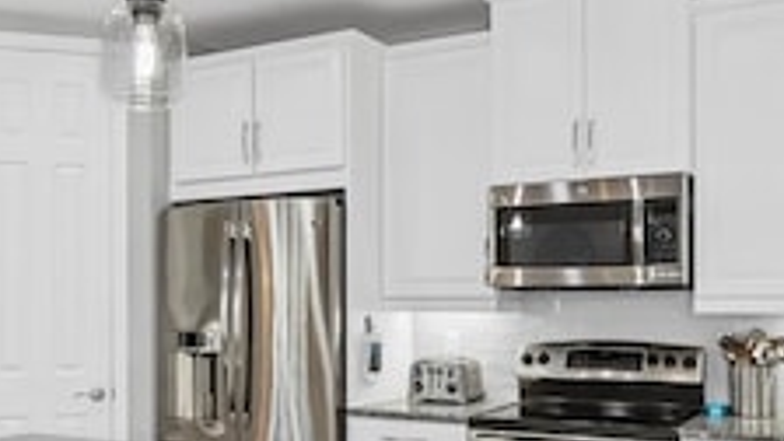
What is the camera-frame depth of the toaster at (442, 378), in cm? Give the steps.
Edges: (409, 381), (483, 381)
True size across the line of sight: about 30.7 cm
Apparent size = 483 - 409 = 74 px
Focal length: about 990 px
Depth = focal length * true size / apparent size = 990 * 30.7 / 74 = 410.7 cm
